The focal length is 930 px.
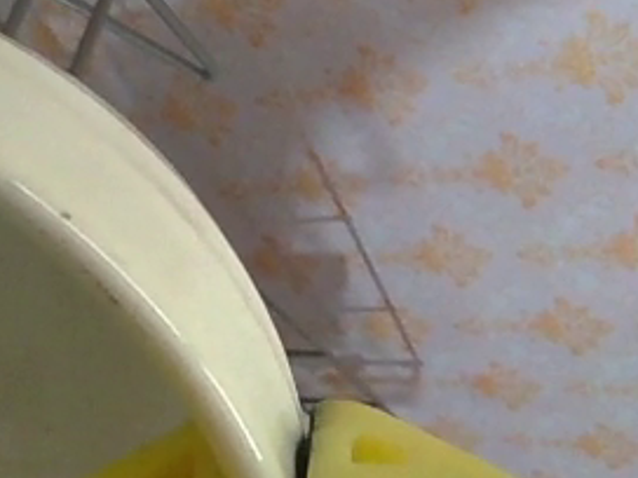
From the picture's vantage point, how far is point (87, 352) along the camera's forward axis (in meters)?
0.118

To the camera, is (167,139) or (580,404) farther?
(580,404)

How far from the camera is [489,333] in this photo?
663 millimetres

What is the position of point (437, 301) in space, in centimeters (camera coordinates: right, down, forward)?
(8.1, 4.2, 65.2)

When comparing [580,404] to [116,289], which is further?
[580,404]

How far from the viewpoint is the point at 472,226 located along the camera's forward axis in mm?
586

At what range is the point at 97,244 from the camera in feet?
0.230

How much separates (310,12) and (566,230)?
206 mm

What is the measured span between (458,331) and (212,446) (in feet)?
1.984

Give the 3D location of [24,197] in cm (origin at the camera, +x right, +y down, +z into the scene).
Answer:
(-2.2, -0.3, 6.7)

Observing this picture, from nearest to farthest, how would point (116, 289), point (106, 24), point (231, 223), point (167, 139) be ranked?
point (116, 289)
point (106, 24)
point (167, 139)
point (231, 223)

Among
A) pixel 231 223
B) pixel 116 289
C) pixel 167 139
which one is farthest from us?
pixel 231 223

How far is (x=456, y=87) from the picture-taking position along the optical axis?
50.6 centimetres

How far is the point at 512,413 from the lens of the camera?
0.727m

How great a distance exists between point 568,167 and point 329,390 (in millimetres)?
329

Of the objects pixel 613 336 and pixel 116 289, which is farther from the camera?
pixel 613 336

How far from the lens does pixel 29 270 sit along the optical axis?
114 millimetres

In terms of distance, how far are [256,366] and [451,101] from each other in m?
0.446

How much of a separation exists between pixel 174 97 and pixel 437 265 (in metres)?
0.206

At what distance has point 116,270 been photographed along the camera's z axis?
0.231 ft

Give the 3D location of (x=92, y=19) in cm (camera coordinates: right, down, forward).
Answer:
(-13.4, -12.9, 52.9)

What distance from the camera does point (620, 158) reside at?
0.511 metres

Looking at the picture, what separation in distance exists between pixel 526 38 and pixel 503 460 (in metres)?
0.423
